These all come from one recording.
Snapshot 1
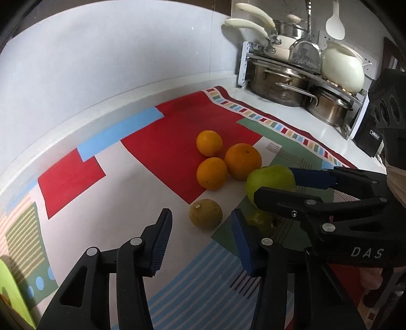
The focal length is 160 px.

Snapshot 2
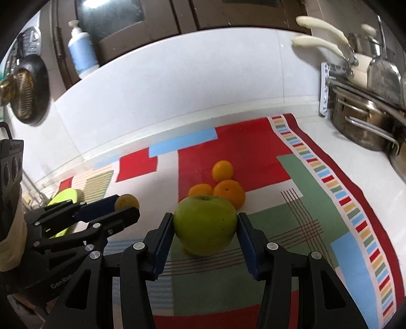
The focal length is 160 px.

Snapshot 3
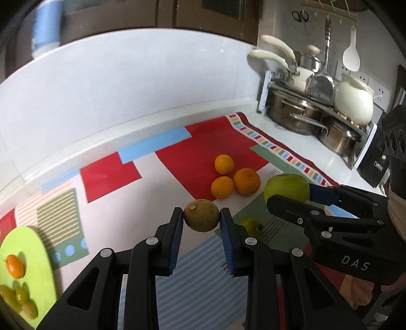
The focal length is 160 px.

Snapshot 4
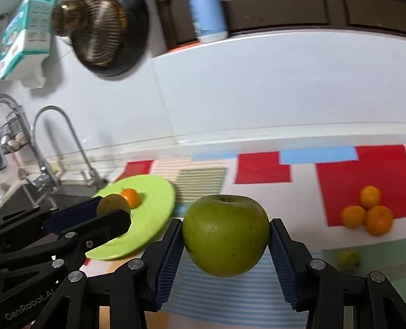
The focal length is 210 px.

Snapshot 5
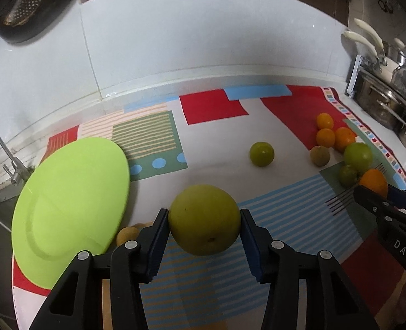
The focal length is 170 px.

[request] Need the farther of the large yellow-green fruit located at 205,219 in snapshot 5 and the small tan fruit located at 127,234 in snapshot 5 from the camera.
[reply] Of the two, the large yellow-green fruit located at 205,219 in snapshot 5 and the small tan fruit located at 127,234 in snapshot 5, the farther is the small tan fruit.
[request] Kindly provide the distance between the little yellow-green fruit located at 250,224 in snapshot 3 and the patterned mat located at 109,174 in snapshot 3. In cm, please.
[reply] The little yellow-green fruit located at 250,224 in snapshot 3 and the patterned mat located at 109,174 in snapshot 3 are 23.8 cm apart.
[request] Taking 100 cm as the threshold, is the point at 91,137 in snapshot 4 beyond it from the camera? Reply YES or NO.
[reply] NO.
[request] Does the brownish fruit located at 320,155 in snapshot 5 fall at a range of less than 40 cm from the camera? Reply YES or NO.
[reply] YES.
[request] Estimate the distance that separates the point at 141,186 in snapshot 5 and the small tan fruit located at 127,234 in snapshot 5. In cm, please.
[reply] Measured in 3D, the distance from the point at 141,186 in snapshot 5 to the small tan fruit located at 127,234 in snapshot 5 is 6.8 cm.
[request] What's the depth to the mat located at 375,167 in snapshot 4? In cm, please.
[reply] Relative to the camera, the mat located at 375,167 in snapshot 4 sits at a depth of 29.8 cm.
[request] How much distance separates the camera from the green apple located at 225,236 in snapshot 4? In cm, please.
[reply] The photo places the green apple located at 225,236 in snapshot 4 at a depth of 9.8 cm.
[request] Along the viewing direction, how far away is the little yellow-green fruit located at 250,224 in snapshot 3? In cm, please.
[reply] The distance from the camera to the little yellow-green fruit located at 250,224 in snapshot 3 comes out to 17.3 cm.
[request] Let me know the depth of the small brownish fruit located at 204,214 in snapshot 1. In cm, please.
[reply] The depth at the small brownish fruit located at 204,214 in snapshot 1 is 12.4 cm.
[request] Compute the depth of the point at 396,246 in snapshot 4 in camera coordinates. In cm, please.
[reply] From where the picture was taken, the point at 396,246 in snapshot 4 is about 17.4 cm away.
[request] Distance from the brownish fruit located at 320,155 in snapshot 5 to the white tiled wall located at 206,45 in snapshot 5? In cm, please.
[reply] The actual distance between the white tiled wall located at 206,45 in snapshot 5 and the brownish fruit located at 320,155 in snapshot 5 is close to 26.8 cm.
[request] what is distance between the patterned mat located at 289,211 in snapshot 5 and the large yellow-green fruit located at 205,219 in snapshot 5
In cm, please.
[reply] The estimated distance from the large yellow-green fruit located at 205,219 in snapshot 5 to the patterned mat located at 289,211 in snapshot 5 is 10.6 cm.
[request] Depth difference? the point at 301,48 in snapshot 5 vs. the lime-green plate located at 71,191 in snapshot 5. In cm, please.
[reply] Along the optical axis, the point at 301,48 in snapshot 5 is offset behind the lime-green plate located at 71,191 in snapshot 5 by 11.9 cm.
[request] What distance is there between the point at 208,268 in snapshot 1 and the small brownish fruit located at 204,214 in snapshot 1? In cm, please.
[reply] The estimated distance from the small brownish fruit located at 204,214 in snapshot 1 to the point at 208,268 in snapshot 1 is 4.6 cm.
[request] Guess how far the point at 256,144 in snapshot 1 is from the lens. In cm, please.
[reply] From the lens, the point at 256,144 in snapshot 1 is about 22.9 cm away.
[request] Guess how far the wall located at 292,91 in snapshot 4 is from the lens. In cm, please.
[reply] From the lens, the wall located at 292,91 in snapshot 4 is about 36.2 cm away.
